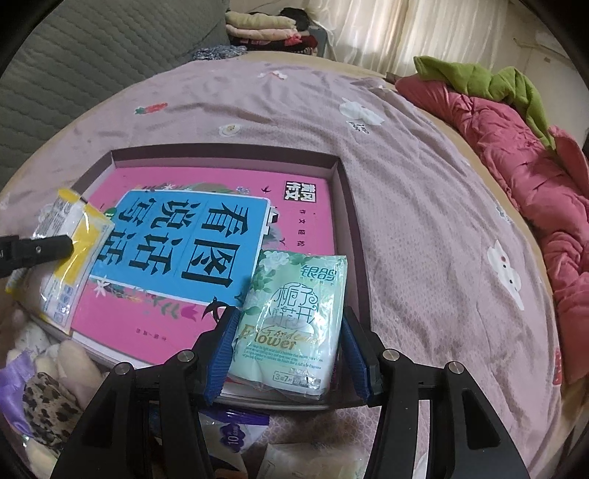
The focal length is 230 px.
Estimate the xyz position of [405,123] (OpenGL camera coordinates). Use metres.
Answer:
(0.249, 0.280, -0.390)

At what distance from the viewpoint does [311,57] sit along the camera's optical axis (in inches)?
40.39

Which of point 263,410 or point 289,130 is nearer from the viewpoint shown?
point 263,410

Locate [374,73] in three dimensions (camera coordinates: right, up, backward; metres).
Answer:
(0.523, 1.112, -1.009)

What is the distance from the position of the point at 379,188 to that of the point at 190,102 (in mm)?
380

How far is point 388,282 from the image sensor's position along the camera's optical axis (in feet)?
0.543

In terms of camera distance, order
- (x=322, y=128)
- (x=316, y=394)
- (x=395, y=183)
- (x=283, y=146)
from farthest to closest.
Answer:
(x=322, y=128), (x=283, y=146), (x=395, y=183), (x=316, y=394)

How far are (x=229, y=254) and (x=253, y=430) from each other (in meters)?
0.121

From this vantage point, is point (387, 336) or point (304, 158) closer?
point (387, 336)

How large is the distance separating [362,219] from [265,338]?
0.149 meters

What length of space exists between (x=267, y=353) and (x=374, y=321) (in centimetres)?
8.6

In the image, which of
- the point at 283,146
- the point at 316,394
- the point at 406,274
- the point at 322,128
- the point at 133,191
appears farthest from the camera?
the point at 322,128

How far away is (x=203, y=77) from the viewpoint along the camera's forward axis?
0.451m

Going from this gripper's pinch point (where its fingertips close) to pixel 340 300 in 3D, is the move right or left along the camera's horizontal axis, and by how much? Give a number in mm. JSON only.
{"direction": "right", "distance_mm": 24}

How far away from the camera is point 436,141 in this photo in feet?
1.152

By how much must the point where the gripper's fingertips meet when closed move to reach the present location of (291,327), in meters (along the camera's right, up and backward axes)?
(-0.001, 0.002, 0.028)

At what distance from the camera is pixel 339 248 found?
0.174 meters

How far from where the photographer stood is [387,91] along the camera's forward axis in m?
0.478

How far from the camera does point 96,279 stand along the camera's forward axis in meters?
0.135

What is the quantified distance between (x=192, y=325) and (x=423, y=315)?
0.169 m

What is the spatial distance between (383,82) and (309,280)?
80.4 cm

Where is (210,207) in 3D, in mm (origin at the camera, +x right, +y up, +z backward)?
(-73, 42, -197)

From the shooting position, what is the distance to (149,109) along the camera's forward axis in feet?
1.098

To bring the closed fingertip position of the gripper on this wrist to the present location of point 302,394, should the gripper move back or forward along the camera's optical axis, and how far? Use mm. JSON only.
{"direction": "back", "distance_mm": 45}

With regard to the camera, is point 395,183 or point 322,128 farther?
point 322,128

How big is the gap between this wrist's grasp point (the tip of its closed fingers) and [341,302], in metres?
0.033

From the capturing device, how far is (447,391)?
50 millimetres
